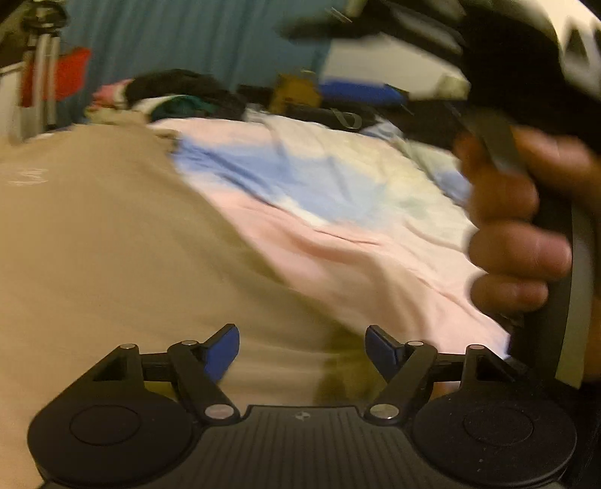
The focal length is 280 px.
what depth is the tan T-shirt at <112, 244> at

214 millimetres

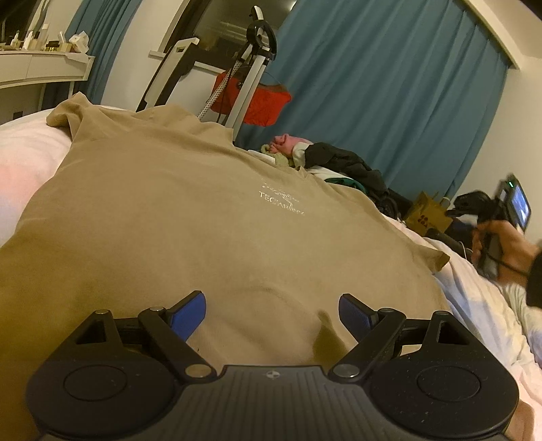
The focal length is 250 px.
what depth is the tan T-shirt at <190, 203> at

214 millimetres

